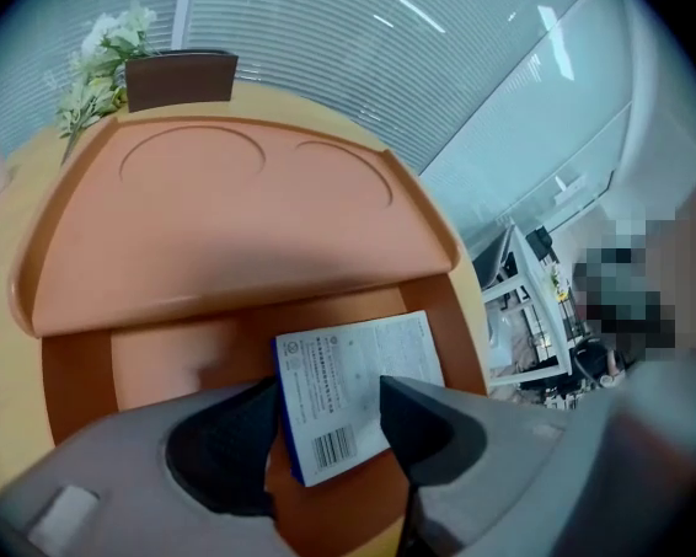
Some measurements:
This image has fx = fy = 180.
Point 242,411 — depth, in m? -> 0.058 m
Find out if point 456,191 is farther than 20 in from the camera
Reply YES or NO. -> YES
